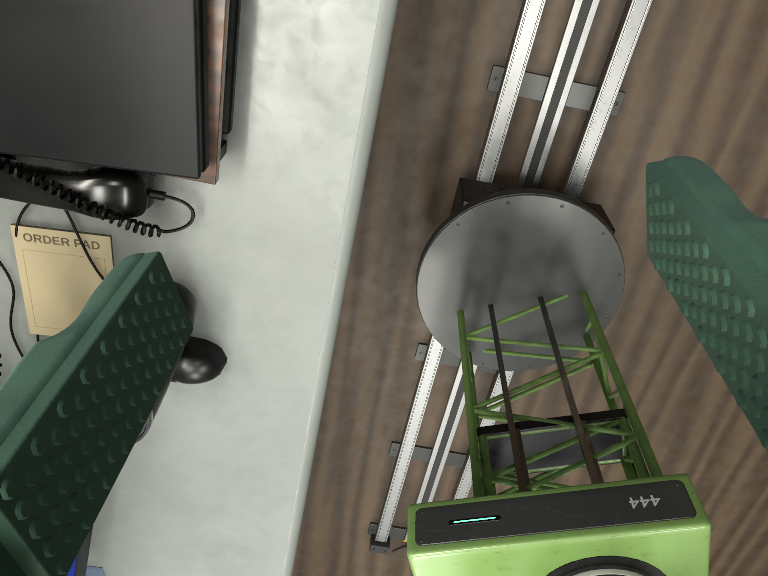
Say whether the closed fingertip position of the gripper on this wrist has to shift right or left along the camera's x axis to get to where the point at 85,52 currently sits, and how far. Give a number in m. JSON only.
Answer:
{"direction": "left", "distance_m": 0.245}

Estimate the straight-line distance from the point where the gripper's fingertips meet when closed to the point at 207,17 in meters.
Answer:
0.485

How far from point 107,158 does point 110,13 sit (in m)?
0.123

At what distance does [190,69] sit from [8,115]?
6.65 inches

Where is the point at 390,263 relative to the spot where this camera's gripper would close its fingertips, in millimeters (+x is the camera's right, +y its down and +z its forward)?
(15, -61, 1704)

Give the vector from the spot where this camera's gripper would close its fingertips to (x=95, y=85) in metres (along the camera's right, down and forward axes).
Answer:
(-0.243, -0.161, 0.404)

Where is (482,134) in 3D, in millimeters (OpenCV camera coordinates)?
(246, -383, 1648)

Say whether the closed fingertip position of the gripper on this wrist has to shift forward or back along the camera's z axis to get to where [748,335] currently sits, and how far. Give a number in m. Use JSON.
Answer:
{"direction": "back", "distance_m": 0.054}

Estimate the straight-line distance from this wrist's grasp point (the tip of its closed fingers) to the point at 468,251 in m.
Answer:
1.396

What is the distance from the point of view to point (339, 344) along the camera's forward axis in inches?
78.91

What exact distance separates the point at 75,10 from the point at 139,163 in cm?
12.9

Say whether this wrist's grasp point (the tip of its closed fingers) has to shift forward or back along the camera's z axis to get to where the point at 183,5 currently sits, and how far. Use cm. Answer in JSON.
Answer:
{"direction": "forward", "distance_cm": 36.8}

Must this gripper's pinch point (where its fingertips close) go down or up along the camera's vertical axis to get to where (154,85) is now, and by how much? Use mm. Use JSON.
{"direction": "up", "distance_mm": 160}

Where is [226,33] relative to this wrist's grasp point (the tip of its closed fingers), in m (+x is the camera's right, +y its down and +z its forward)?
(-0.138, -0.210, 0.419)

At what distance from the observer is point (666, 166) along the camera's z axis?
0.129 m

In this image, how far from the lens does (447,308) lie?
1611mm

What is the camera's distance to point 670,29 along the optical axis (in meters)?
1.502

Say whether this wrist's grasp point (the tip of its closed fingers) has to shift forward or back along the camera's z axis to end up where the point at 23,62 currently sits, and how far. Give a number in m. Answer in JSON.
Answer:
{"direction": "forward", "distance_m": 0.396}

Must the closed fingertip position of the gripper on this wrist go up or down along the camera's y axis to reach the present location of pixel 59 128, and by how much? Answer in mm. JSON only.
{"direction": "up", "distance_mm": 130}

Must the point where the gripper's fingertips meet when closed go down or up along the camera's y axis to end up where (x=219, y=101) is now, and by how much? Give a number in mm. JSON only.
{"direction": "up", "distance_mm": 158}
